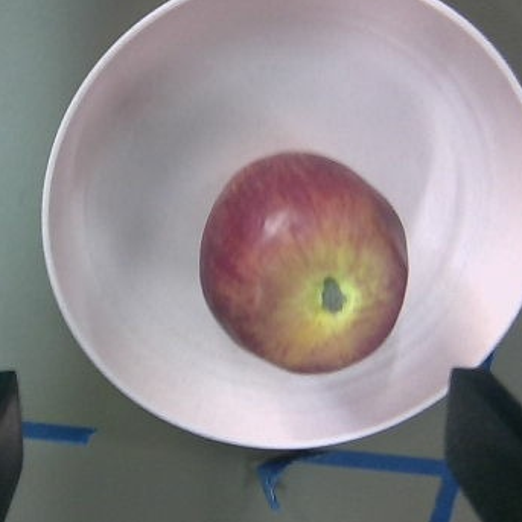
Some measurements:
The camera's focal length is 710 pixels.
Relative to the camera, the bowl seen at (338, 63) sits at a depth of 10.8 in.
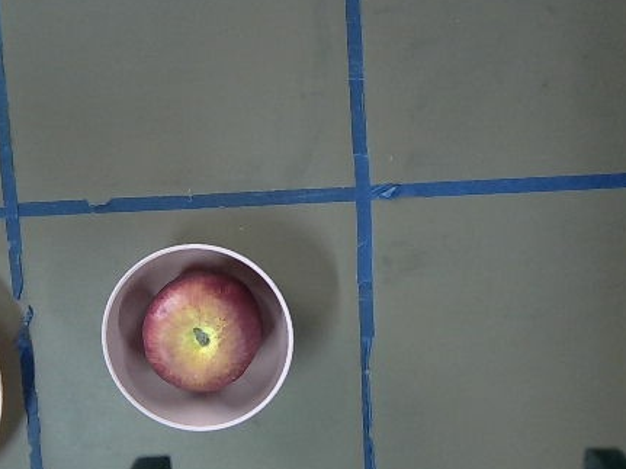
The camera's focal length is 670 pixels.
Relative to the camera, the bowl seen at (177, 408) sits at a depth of 17.1 in.
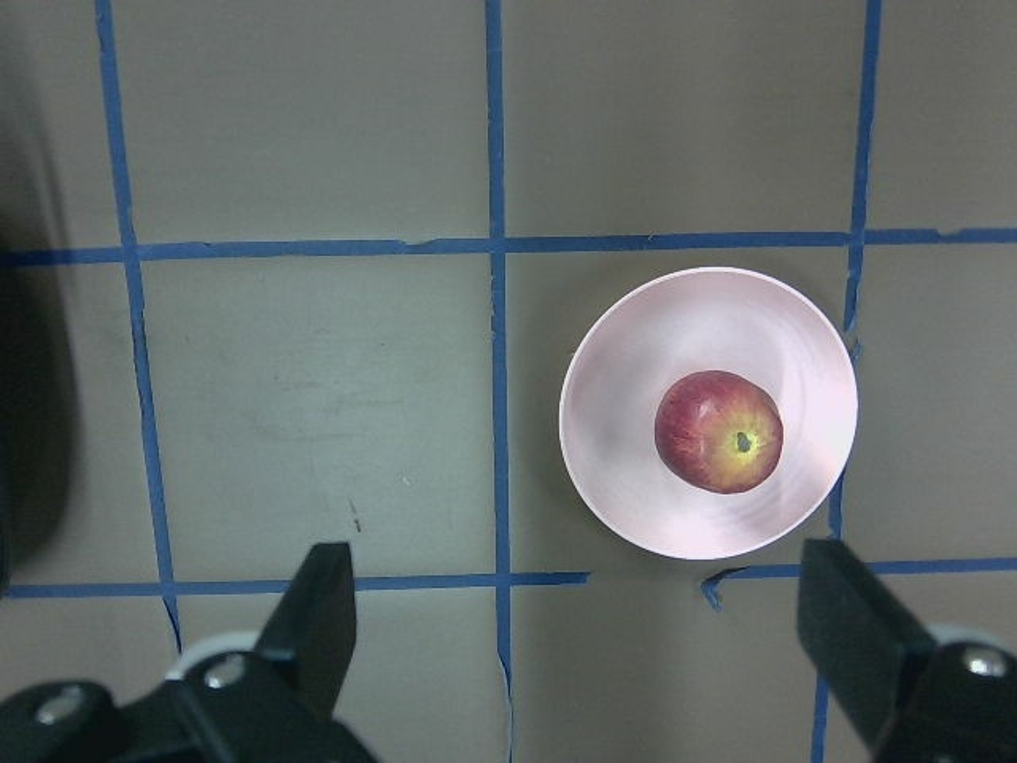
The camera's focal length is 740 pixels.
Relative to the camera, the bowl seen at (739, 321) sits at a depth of 19.4 in.
